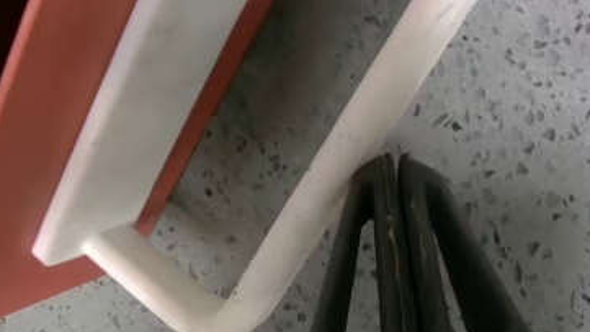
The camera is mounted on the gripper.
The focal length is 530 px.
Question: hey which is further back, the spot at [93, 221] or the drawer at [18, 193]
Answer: the spot at [93, 221]

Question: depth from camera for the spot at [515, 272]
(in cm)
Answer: ~14 cm

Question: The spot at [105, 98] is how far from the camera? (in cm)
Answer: ~11 cm

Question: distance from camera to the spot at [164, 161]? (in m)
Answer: ~0.14 m

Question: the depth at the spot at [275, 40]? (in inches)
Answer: ~6 in

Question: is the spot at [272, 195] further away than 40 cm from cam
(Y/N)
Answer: N

